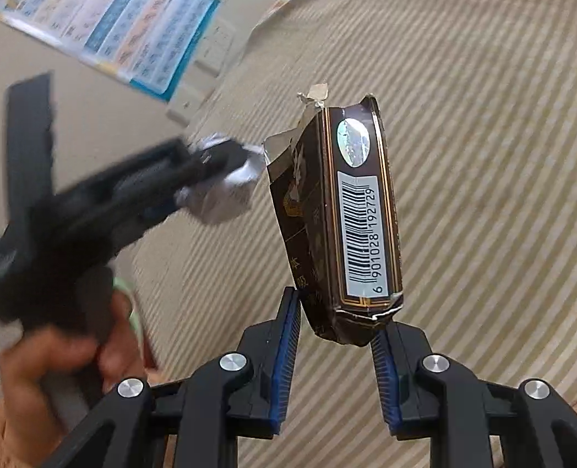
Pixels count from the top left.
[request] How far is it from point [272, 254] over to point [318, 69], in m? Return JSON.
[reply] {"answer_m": 0.189}
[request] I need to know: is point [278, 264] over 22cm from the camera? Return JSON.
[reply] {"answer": true}
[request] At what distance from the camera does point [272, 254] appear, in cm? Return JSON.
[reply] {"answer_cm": 28.5}
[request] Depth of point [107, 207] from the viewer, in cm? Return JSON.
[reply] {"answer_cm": 13.8}
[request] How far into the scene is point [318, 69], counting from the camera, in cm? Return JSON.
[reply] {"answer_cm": 31.1}
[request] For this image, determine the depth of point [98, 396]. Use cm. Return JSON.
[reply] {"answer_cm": 14.4}
